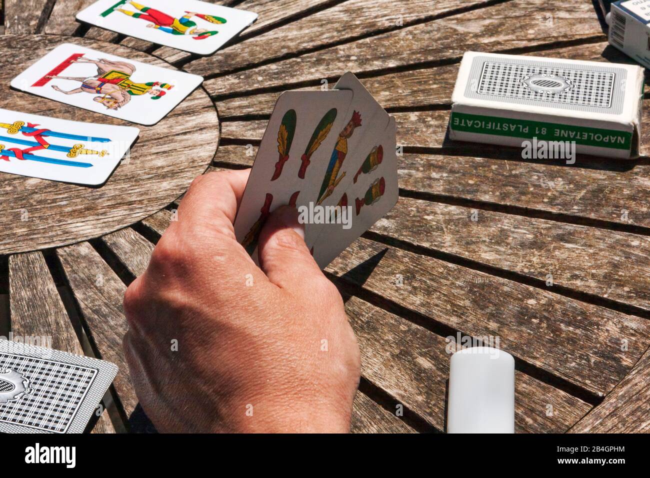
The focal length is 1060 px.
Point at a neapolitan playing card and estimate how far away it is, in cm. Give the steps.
Location: (107, 83)
Edges: (23, 71), (189, 93)
Span in pixels = √((189 - 23)² + (93 - 71)²) = 167 px
Physical span ≈ 8.0 cm
Depth = focal length · physical span / span in pixels = 1060 · 8.0 / 167 = 50.8 cm
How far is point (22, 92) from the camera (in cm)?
50.1
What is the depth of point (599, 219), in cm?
40.6
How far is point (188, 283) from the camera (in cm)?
31.7
